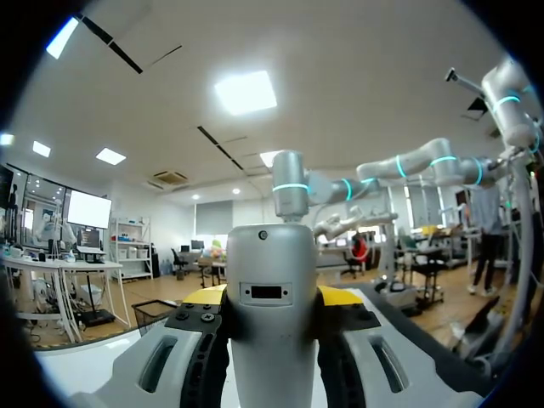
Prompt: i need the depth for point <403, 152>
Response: 10.1 feet

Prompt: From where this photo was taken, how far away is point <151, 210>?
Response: 14.4 feet

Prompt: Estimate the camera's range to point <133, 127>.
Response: 6.1 feet

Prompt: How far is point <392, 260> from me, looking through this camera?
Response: 6.2 feet

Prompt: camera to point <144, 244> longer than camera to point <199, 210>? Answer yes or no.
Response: no

